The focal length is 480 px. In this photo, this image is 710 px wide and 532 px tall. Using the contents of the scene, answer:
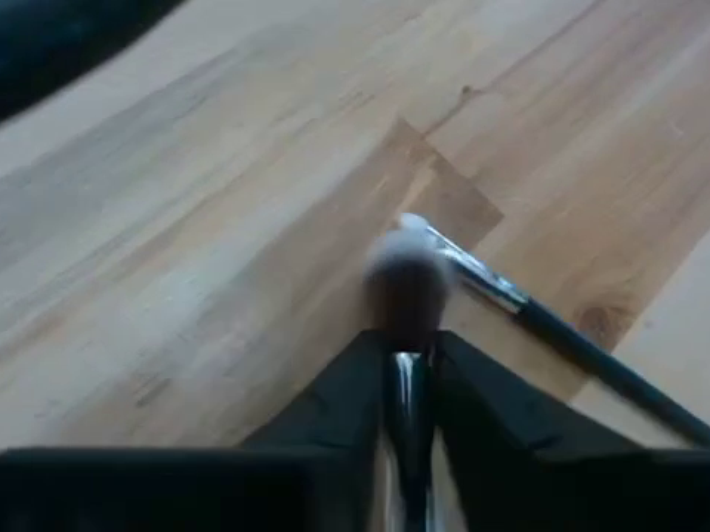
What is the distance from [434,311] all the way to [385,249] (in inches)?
0.81

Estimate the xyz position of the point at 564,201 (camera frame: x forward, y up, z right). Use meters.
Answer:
(0.137, 0.019, 0.060)

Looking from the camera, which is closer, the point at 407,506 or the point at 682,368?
the point at 407,506

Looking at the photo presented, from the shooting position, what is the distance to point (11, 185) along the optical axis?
11.5cm

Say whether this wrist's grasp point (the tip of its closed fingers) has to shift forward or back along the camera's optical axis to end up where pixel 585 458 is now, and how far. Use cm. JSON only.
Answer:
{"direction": "back", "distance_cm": 6.2}

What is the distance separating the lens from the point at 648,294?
0.427 ft

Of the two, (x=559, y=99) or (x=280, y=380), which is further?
(x=559, y=99)

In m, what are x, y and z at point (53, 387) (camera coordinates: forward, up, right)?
(0.101, -0.026, -0.063)

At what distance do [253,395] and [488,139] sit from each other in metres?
0.097

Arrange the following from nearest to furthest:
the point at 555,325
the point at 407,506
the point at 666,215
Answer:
the point at 407,506
the point at 555,325
the point at 666,215

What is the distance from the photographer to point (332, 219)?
0.407 feet

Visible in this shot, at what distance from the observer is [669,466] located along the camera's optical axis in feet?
0.116

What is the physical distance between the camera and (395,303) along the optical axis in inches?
4.47

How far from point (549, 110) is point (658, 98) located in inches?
1.68

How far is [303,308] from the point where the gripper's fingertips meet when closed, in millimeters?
27

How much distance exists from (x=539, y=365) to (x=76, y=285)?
111 millimetres

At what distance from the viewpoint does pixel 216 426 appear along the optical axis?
4.07 inches

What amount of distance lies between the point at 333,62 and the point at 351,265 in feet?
0.208

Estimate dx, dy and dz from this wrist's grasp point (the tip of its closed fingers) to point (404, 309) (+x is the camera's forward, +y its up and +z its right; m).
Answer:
(0.004, 0.010, -0.001)

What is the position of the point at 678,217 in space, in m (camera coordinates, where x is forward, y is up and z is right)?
(0.141, 0.014, 0.097)

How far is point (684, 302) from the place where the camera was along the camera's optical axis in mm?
131

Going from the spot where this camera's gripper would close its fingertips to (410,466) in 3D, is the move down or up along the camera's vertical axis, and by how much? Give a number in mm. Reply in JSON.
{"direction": "down", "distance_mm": 20}

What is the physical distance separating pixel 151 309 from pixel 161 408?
22mm

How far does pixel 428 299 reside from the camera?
11.5 cm

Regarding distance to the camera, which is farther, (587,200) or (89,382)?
(587,200)

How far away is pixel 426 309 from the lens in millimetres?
113

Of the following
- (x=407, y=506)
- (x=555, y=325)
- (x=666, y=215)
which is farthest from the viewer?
(x=666, y=215)
